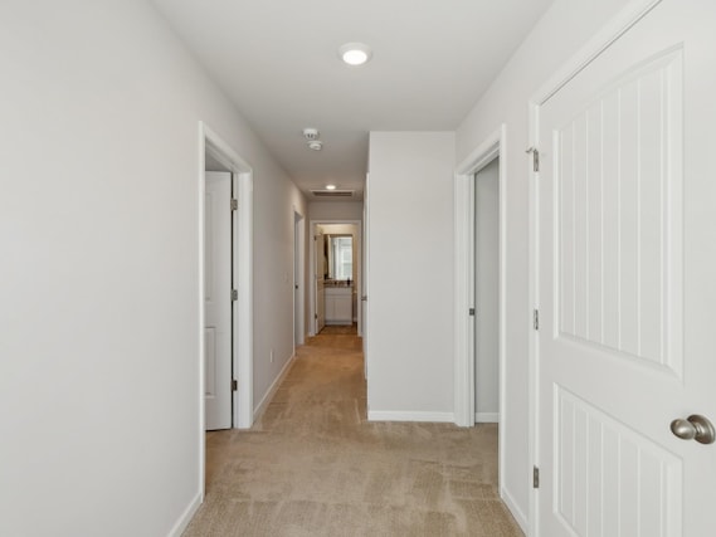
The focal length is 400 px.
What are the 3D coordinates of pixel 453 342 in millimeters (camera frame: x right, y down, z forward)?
(778, 606, 3299)

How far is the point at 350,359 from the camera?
5.57m

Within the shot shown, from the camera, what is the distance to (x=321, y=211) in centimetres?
715

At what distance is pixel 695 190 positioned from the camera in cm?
99

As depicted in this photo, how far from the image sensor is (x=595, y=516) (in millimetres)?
1374

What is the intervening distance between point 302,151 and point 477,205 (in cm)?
174

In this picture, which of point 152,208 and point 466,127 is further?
point 466,127

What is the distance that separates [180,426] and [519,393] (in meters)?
1.68

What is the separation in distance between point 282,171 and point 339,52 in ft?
8.86

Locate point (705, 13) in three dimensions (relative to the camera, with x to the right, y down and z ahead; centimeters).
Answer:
(81, -60, 95)

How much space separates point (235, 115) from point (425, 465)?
266 cm

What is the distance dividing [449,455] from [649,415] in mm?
1824

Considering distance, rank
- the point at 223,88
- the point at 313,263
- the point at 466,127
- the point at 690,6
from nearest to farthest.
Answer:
the point at 690,6 < the point at 223,88 < the point at 466,127 < the point at 313,263

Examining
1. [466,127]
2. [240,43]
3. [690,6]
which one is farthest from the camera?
[466,127]

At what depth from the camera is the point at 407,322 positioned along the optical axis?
11.0 feet

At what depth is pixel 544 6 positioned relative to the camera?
5.52 ft

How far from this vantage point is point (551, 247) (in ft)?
5.51

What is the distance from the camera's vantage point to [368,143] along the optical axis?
144 inches

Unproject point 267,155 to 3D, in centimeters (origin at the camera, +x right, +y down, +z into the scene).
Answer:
(-86, -108, 381)

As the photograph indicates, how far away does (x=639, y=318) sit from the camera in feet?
3.83

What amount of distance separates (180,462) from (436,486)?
141 cm

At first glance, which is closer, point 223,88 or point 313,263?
point 223,88

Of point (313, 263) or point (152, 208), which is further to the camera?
point (313, 263)
